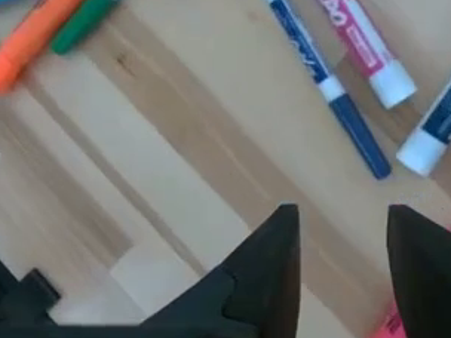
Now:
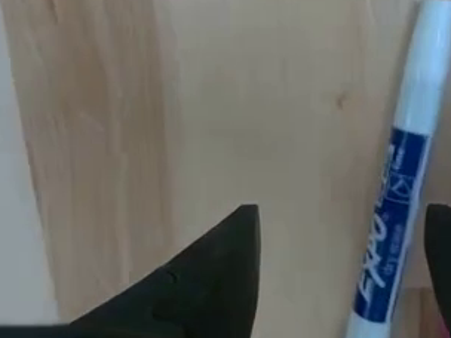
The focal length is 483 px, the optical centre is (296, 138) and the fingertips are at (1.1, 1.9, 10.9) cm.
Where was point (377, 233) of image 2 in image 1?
[295, 46]
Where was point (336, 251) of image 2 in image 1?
[295, 82]
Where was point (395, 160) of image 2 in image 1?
[278, 14]
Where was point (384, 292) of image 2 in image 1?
[317, 65]
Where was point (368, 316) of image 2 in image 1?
[321, 80]
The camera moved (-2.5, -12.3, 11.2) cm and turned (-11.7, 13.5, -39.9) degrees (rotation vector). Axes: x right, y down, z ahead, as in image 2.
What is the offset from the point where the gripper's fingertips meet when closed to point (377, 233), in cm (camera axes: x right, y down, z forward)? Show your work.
Match in image 1: (295, 46)
Lens distortion: small
Without the rotation = (295, 46) rotated by (11.7, -13.5, 39.9) degrees = (284, -73)
Shift in y = -73 - 233 = -306 px
Pixels from centre = -73 - 138 = -211 px
Depth = (focal length * move down - pixels from centre * move ahead) / shift = (483 * (-12.3) - (-211) * 11.2) / (-306) = (-5940.9 - (-2363.2)) / (-306) = -3577.7 / (-306) = 11.7 cm
Right of the camera = (x - centre x) * depth / focal length = (377 - 296) * 11.7 / 483 = 2.0 cm
Down from the camera = (y - centre y) * depth / focal length = (233 - 138) * 11.7 / 483 = 2.3 cm
From the fingertips = (right, down, depth) - fingertips = (2.0, 2.3, 11.7) - (1.1, 1.9, 10.9) = (0.9, 0.4, 0.8) cm
Is that point where the fingertips would close? maybe
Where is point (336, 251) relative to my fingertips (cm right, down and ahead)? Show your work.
Match in image 1: (295, 82)
Lens distortion: small
Without the rotation = (295, 82) rotated by (11.7, -13.5, 39.9) degrees = (259, -42)
Shift in y = -42 - 251 = -293 px
Pixels from centre = -42 - 138 = -180 px
Depth = (focal length * move down - pixels from centre * move ahead) / shift = (483 * (-12.3) - (-180) * 11.2) / (-293) = (-5940.9 - (-2016)) / (-293) = -3924.9 / (-293) = 13.4 cm
Right of the camera = (x - centre x) * depth / focal length = (336 - 296) * 13.4 / 483 = 1.1 cm
Down from the camera = (y - centre y) * depth / focal length = (251 - 138) * 13.4 / 483 = 3.1 cm
From the fingertips = (right, down, depth) - fingertips = (1.1, 3.1, 13.4) - (1.1, 1.9, 10.9) = (0.0, 1.2, 2.5) cm
Is that point where the fingertips would close? no
